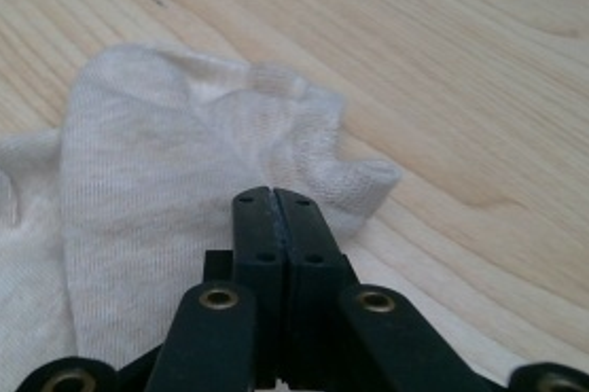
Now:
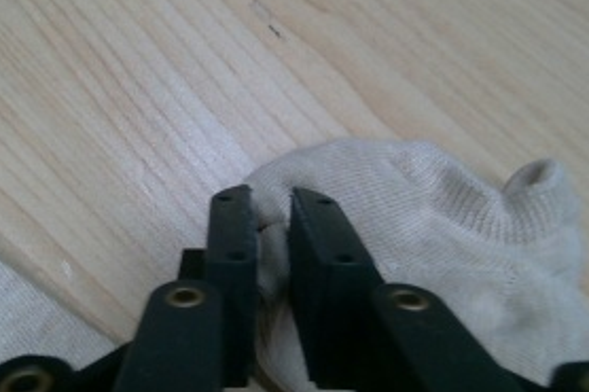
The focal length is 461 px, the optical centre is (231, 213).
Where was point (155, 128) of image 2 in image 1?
[48, 84]
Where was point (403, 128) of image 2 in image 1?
[271, 68]
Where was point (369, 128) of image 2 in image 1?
[240, 70]
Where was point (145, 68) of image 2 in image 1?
[40, 39]
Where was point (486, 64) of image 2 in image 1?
[349, 13]
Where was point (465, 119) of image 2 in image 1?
[328, 57]
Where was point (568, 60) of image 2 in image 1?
[425, 4]
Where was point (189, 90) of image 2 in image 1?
[79, 52]
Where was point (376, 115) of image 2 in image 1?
[246, 59]
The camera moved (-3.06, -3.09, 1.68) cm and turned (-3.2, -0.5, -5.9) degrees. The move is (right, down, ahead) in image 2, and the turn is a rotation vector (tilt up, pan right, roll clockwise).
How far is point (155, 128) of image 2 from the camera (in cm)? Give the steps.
Match in image 1: (48, 84)
Lens distortion: small
Without the rotation = (48, 84) rotated by (3.2, 0.5, 5.9) degrees = (65, 38)
Shift in x = 65 - 155 = -90 px
Pixels from centre = 65 - 231 = -166 px
Depth = (focal length · move right - pixels from centre · move ahead) / shift = (461 · (-3.06) - (-166) · 1.68) / (-90) = (-1410.66 - (-278.88)) / (-90) = -1131.78 / (-90) = 12.6 cm
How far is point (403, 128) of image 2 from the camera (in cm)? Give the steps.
Match in image 1: (271, 68)
Lens distortion: small
Without the rotation = (271, 68) rotated by (3.2, 0.5, 5.9) degrees = (292, 44)
Shift in x = 292 - 403 = -111 px
Pixels from centre = 292 - 231 = 61 px
Depth = (focal length · move right - pixels from centre · move ahead) / shift = (461 · (-3.06) - 61 · 1.68) / (-111) = (-1410.66 - 102.48) / (-111) = -1513.14 / (-111) = 13.6 cm
